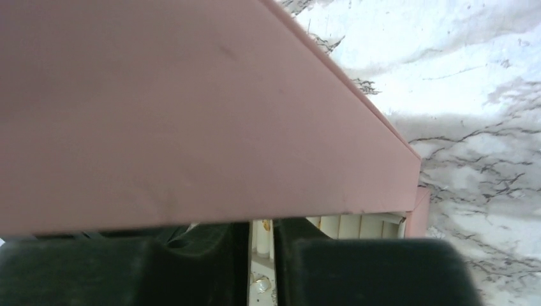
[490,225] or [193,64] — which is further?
[490,225]

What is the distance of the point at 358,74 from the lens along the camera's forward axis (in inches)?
9.14

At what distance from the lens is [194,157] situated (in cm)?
6.7

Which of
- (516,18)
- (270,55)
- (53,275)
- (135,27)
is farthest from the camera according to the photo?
(516,18)

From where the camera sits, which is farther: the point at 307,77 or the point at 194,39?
the point at 307,77

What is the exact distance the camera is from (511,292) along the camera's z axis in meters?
0.180

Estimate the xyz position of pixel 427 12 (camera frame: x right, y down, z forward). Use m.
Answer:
(0.114, -0.104, 0.200)

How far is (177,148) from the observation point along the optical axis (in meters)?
0.064

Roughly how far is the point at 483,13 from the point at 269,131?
19.2cm

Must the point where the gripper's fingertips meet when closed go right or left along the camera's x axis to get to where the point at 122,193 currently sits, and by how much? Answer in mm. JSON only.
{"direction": "left", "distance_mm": 26}

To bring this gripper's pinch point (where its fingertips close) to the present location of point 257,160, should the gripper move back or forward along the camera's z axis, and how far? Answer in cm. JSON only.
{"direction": "back", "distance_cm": 6.8}

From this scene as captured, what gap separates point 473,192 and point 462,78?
0.079 meters

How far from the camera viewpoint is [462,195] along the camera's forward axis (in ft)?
0.634

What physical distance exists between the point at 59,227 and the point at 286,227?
0.057 metres

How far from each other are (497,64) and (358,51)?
0.095 m

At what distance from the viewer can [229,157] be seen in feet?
0.243

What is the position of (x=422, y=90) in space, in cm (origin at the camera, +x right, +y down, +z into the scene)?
(11.2, -4.8, 20.5)

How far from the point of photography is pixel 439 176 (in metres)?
0.201

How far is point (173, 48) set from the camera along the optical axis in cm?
6.0

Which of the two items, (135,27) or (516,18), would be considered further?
(516,18)

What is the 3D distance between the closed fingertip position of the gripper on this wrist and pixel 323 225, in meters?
0.060

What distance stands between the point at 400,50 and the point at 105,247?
0.234 meters

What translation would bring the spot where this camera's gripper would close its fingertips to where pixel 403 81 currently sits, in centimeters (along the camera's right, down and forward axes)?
(10.7, -7.5, 6.3)

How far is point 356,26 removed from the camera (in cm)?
23.1

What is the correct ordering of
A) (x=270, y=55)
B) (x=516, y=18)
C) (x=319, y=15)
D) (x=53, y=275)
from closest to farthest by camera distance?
(x=53, y=275) < (x=270, y=55) < (x=516, y=18) < (x=319, y=15)

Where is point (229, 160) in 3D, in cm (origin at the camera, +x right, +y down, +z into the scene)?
(-1.1, 0.2, 7.4)

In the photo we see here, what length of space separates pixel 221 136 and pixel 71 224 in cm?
3.6
